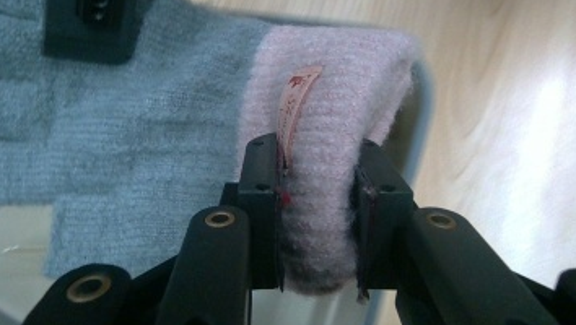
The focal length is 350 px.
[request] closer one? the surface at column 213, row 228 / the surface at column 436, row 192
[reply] The surface at column 213, row 228 is the nearer one.
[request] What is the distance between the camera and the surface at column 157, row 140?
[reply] It's about 11 cm away.
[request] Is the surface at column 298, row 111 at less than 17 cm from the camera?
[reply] yes
